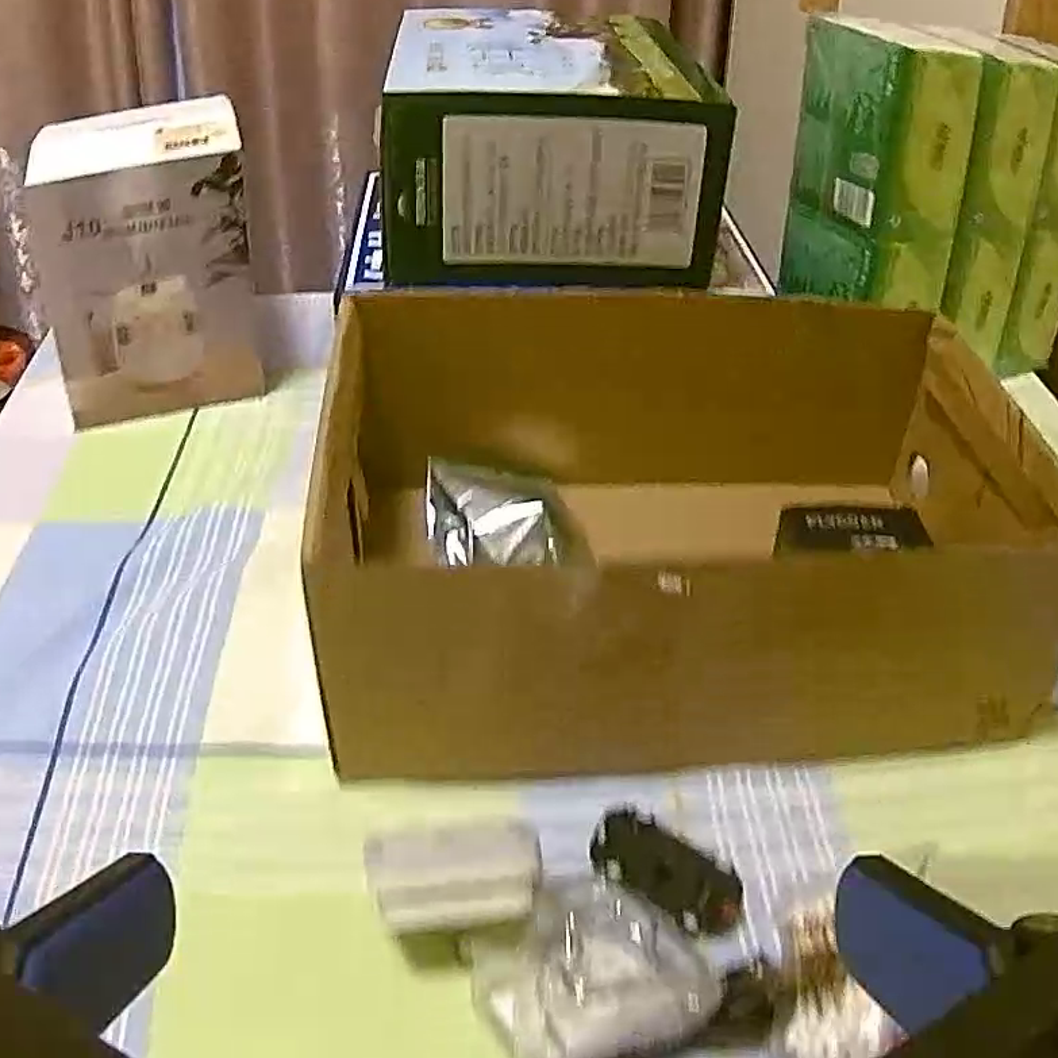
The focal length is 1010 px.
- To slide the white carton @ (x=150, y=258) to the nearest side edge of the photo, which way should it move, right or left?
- left
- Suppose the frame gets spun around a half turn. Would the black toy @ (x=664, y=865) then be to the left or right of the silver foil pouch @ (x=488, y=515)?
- left
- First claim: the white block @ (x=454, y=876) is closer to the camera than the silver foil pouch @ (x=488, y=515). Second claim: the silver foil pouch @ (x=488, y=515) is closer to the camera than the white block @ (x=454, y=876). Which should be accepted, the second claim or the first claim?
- the first claim
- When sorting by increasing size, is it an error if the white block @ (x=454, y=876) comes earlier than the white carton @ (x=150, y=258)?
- no
